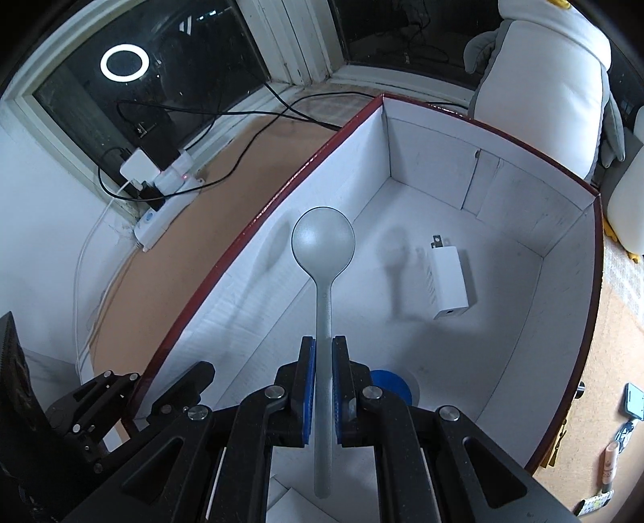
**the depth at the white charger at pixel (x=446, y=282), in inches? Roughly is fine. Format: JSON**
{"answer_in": 6}

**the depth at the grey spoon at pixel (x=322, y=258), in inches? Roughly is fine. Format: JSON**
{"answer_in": 5}

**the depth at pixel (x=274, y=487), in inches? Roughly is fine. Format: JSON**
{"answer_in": 6}

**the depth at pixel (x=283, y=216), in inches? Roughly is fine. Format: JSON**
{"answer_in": 6}

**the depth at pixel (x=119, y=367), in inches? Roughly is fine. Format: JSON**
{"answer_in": 9}

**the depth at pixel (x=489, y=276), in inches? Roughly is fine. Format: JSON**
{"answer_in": 7}

